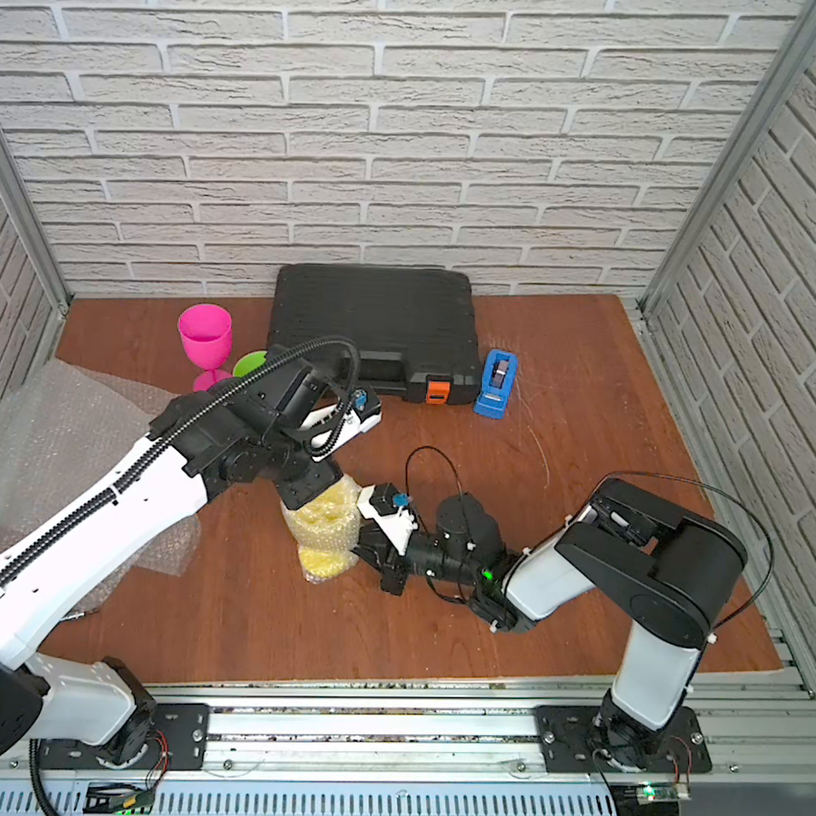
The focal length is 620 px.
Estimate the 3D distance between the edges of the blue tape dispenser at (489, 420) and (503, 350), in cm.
12.4
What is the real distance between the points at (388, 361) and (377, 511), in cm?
32.9
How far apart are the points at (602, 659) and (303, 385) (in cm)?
60.1
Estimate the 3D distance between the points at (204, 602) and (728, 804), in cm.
68.0
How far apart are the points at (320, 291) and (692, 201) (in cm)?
67.9
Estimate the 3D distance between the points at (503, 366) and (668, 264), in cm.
41.0
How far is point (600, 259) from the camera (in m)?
1.197
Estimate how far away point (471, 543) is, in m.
0.703
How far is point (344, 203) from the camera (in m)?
1.104
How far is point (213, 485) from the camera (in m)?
0.504
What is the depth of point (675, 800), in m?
0.714
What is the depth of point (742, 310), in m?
1.002
